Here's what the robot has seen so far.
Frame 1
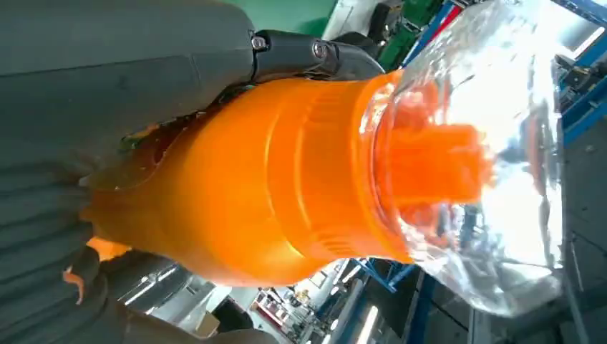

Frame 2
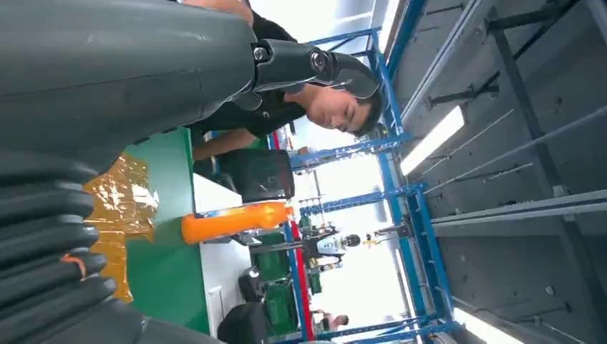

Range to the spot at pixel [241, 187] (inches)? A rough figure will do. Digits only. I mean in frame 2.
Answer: 70
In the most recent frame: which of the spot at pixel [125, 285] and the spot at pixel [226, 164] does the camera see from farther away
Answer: spot at pixel [226, 164]
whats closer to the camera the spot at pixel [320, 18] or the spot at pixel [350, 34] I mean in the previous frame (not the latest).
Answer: spot at pixel [320, 18]
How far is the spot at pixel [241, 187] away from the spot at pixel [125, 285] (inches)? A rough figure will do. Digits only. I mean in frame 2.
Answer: 50
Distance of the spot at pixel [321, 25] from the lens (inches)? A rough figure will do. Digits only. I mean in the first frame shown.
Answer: 27
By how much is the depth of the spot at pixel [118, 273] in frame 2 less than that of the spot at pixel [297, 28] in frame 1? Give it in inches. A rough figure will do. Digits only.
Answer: 5
